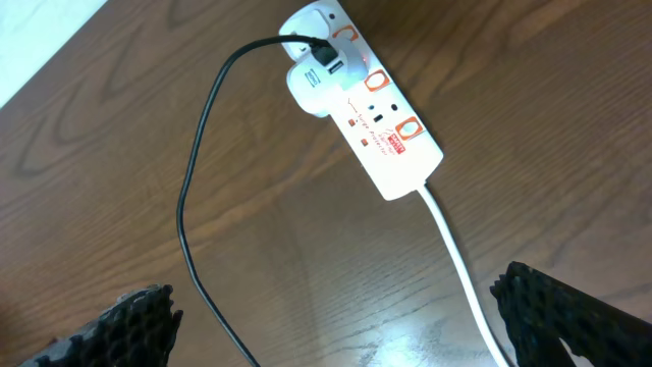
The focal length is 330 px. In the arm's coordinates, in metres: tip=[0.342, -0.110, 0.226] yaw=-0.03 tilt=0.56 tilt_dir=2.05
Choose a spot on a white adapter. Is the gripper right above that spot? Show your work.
White adapter: pixel (347, 90)
Spot straight below the gripper: (395, 230)
Offset right in the image ≈ -0.037 m
Offset up in the image ≈ 0.126 m
Image right, in the arm's axes = (cos(yaw), sin(yaw)) = (cos(-0.03), sin(-0.03)) = (1.000, -0.030)
Image up, in the arm's axes = (-sin(yaw), cos(yaw)) = (0.030, 1.000)
Move = offset right · image right + offset up · image up = -0.037 · (1.000, -0.030) + 0.126 · (0.030, 1.000) = (-0.033, 0.127) m
New position = tip + move = (0.342, -0.110) + (-0.033, 0.127) = (0.309, 0.017) m
Length of the move = √((-0.033)² + 0.127²) = 0.131 m
Lined up (within 0.02 m)? 0.131 ≥ 0.02, so no
